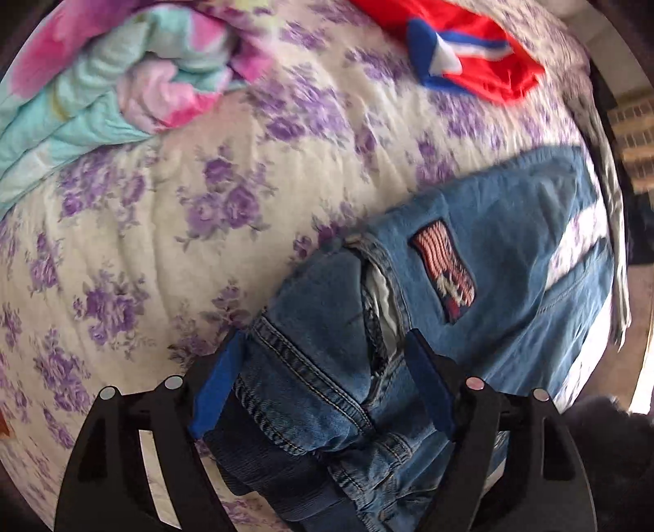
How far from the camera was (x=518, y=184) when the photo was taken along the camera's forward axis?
16.2 cm

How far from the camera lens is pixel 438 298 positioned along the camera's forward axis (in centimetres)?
12.1

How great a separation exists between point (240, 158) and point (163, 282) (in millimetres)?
71

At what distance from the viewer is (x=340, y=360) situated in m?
0.09

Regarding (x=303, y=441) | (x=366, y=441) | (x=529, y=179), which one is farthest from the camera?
(x=529, y=179)

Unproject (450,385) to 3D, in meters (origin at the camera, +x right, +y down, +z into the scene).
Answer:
(0.042, 0.038, 0.069)

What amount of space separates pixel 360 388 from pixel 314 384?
0.77 inches

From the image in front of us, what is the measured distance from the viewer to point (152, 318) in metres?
0.10

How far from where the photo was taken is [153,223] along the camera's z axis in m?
0.10

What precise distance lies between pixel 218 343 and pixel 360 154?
125 mm

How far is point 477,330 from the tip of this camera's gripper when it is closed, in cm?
9.8

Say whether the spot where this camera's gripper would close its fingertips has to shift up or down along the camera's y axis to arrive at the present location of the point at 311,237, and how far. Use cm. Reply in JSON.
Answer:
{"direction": "up", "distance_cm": 4.9}

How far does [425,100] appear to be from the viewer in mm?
146

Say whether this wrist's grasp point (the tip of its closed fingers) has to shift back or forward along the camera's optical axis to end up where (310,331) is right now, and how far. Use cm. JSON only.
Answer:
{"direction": "back", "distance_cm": 3.4}

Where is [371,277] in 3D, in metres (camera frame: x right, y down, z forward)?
(0.019, 0.004, 0.102)

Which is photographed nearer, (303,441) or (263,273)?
(303,441)

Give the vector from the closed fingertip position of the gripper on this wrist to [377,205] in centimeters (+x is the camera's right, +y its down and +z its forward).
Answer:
(2.9, -6.9, 0.2)

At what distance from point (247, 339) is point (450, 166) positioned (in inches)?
6.53

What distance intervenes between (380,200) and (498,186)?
10.9cm

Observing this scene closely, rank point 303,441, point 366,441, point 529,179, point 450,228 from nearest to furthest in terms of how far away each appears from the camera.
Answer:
point 303,441 → point 366,441 → point 450,228 → point 529,179

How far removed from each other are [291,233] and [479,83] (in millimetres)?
188

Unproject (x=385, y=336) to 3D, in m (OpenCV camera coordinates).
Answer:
(0.026, 0.029, 0.101)

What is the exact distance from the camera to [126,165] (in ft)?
0.31

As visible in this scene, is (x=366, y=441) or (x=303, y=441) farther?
(x=366, y=441)

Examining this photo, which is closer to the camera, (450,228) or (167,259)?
(167,259)

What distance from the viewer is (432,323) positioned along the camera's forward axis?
0.394ft

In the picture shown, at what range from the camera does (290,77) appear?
0.12 meters
